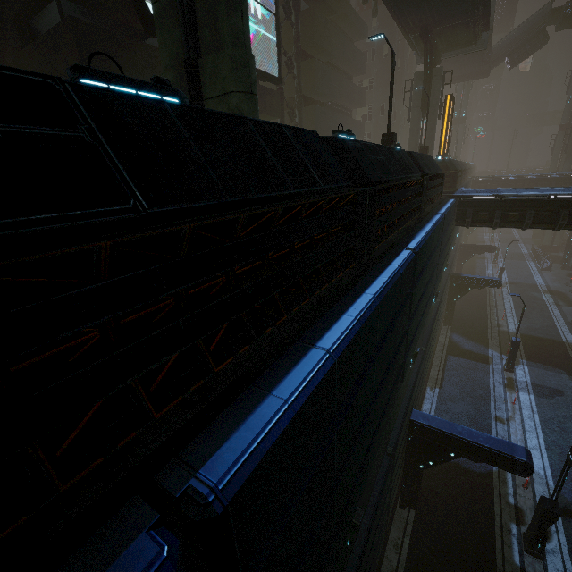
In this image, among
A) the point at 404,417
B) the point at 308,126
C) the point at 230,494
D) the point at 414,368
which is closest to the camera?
the point at 230,494

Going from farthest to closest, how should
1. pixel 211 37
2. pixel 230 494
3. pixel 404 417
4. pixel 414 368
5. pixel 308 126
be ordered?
pixel 308 126
pixel 414 368
pixel 404 417
pixel 211 37
pixel 230 494

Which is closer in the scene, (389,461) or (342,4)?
(389,461)

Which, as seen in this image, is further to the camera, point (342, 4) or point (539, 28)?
point (539, 28)

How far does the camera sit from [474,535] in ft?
36.8

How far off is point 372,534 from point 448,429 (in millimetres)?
5001

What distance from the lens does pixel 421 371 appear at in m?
12.3

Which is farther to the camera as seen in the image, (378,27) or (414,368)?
(378,27)

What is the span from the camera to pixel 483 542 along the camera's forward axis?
1101 centimetres

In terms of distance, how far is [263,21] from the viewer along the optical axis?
15805 mm

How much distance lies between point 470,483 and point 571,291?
30489mm

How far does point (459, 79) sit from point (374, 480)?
182 ft

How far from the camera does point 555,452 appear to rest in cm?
1423

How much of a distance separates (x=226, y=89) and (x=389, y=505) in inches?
477

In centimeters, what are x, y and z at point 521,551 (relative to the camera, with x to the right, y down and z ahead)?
(879, 993, 1068)

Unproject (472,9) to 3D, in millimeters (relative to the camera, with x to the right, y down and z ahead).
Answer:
(12278, -18225, 18844)

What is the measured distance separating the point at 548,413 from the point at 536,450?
3.41 metres

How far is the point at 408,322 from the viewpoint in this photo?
7066mm

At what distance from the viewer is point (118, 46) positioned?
33.8ft

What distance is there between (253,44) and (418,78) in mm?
16292

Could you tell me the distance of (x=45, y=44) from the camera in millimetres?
10148

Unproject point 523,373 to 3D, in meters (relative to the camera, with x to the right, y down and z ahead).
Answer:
(16.39, 6.02, 19.75)

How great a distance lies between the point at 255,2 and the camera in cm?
1509
